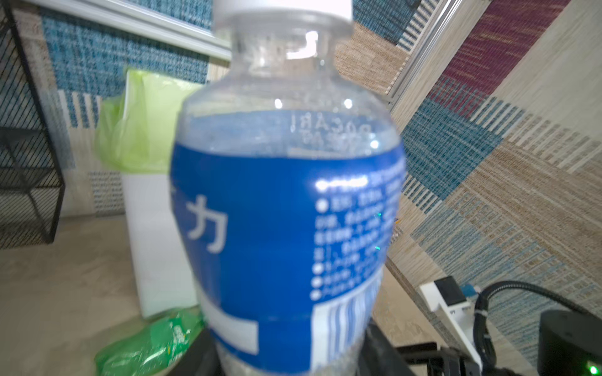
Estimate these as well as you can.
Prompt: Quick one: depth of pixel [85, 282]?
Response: About 365 mm

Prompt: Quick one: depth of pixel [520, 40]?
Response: About 454 mm

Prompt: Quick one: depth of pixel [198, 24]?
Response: About 349 mm

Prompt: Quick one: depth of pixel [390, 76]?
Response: About 634 mm

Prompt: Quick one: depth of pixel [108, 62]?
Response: About 334 mm

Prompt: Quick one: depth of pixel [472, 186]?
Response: About 532 mm

